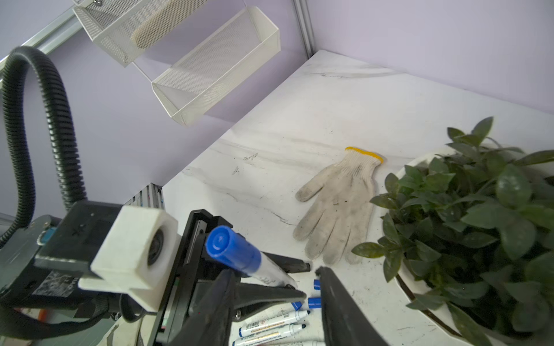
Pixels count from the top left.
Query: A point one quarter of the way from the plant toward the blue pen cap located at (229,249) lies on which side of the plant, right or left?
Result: Left.
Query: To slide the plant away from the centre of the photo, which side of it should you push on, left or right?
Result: Left.
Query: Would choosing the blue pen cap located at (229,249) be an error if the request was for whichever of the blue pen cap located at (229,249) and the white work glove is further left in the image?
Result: No.
